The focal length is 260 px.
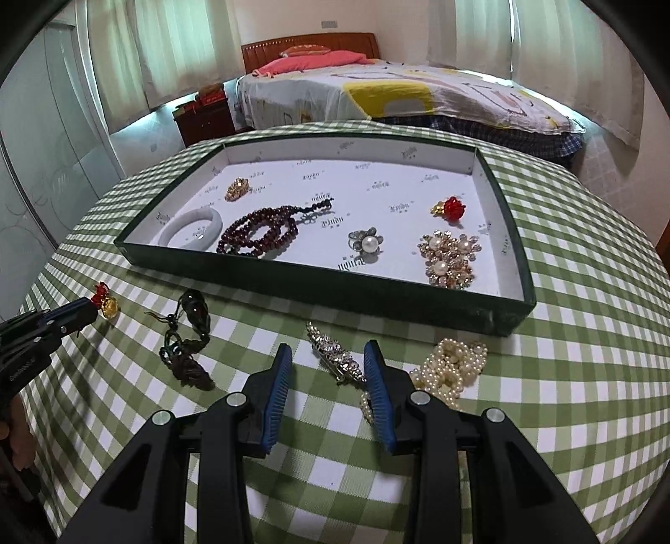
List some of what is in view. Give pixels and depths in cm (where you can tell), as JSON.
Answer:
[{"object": "silver rhinestone brooch", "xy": [335, 356], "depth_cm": 12.6}, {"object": "flat green tray", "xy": [515, 310], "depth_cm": 10.1}, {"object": "pearl necklace", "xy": [450, 368]}, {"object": "dark cord pendant", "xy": [199, 315]}]

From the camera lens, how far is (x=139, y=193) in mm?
347

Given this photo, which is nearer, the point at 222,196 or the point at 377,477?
the point at 377,477

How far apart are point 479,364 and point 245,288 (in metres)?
0.149

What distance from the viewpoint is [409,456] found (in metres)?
0.095

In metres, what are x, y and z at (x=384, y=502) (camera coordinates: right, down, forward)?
(0.026, 0.096, 0.082)

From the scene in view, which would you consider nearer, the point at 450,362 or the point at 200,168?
the point at 450,362

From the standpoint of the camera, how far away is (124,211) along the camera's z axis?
0.312 meters

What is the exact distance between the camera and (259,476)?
9.5 centimetres

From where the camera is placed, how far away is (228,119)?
5.434 ft

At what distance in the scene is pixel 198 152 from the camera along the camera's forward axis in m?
0.406

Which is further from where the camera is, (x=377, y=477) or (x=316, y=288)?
(x=316, y=288)

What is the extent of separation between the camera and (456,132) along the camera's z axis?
1.666ft

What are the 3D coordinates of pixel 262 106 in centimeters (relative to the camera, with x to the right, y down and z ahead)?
(-31.4, -89.5, 100.4)

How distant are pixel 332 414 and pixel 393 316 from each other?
6.3 cm

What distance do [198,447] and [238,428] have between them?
0.016m

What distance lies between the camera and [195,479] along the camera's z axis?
0.303 feet

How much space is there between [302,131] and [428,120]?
0.310 metres
